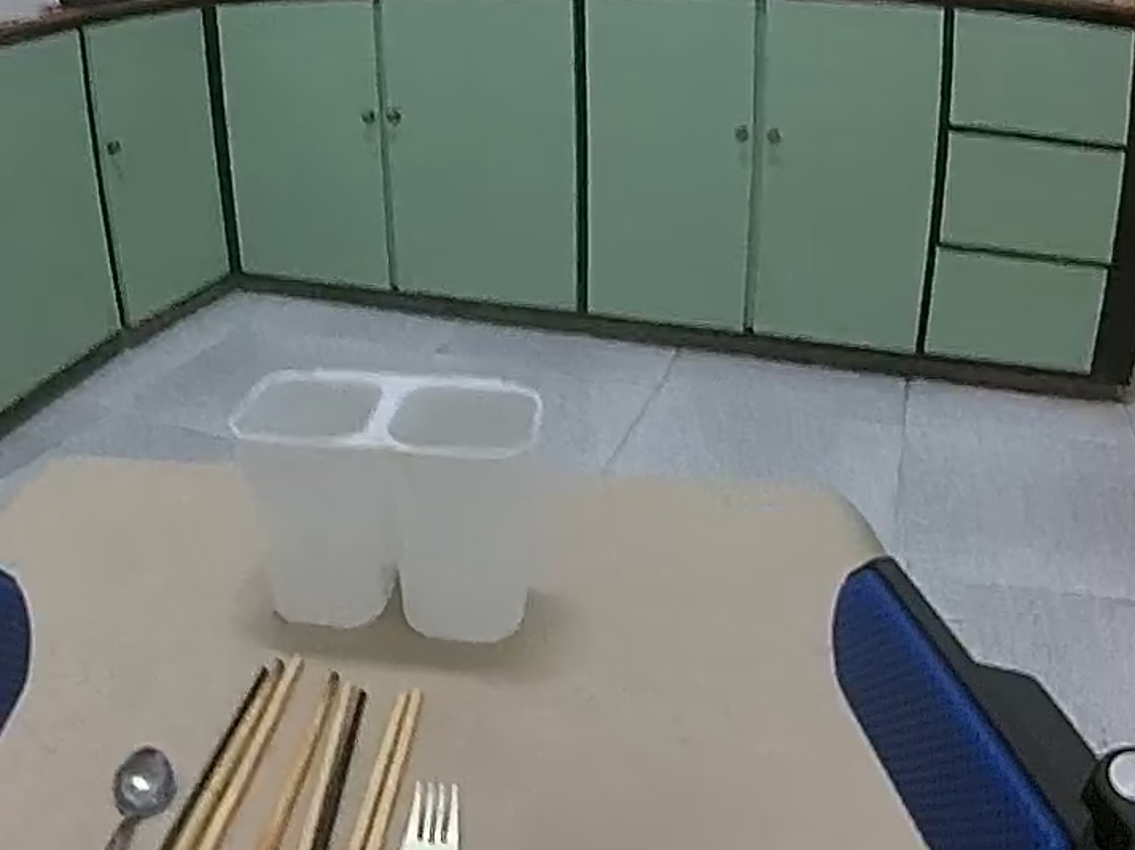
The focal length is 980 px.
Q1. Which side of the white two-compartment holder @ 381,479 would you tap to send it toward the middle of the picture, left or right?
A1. left

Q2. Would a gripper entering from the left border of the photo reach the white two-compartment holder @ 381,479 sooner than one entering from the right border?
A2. yes

